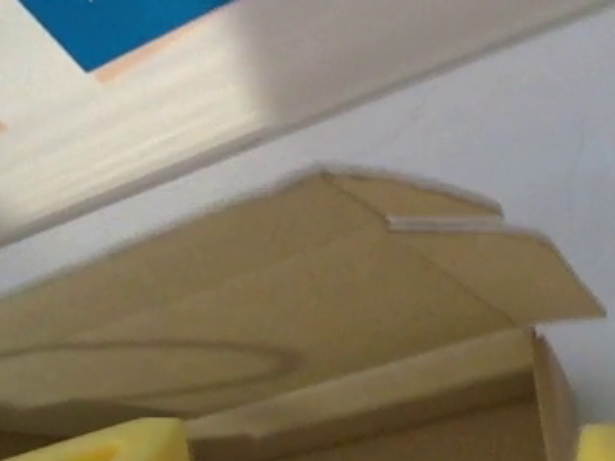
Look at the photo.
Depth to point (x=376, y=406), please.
0.403 m or so.
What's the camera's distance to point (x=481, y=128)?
About 0.566 m from the camera.
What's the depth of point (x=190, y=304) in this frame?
Approximately 0.273 m.
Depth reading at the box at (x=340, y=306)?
It's 0.289 m away.
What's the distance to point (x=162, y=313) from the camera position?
That's 0.278 m.
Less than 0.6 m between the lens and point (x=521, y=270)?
yes
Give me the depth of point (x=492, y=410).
Estimated at 0.399 m.
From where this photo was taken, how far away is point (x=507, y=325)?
Approximately 0.333 m.
